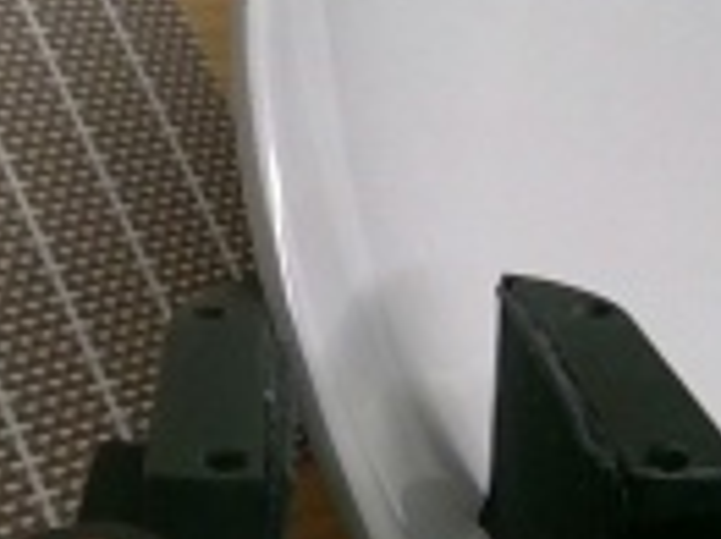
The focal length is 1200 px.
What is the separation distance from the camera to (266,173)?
0.100 m

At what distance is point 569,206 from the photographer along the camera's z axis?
6.46 inches

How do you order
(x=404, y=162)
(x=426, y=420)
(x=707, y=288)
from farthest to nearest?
(x=707, y=288) > (x=404, y=162) > (x=426, y=420)

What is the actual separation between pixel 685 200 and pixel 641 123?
0.043 ft

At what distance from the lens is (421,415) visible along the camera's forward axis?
0.337 ft

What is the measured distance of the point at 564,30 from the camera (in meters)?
0.175

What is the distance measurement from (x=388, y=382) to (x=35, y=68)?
0.262 feet

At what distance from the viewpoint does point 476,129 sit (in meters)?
0.154

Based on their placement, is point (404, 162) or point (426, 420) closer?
point (426, 420)

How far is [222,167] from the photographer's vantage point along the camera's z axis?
16.7cm

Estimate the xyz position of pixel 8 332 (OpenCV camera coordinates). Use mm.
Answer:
(-41, 7, 136)

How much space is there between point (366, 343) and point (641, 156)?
0.090 meters

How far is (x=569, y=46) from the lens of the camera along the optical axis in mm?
175

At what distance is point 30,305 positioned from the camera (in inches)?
5.48

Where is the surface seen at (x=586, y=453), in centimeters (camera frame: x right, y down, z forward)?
(1.4, 1.2, 7.7)

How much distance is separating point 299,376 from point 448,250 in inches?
1.73

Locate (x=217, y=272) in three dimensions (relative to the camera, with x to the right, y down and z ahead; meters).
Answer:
(-0.019, 0.000, 0.158)

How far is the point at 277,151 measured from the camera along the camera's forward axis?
10.2 cm

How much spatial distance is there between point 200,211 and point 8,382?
0.039 metres

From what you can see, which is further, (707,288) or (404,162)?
(707,288)

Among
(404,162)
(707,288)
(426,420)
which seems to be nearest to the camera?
(426,420)

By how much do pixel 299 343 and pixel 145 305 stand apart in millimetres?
59

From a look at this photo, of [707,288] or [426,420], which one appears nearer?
[426,420]
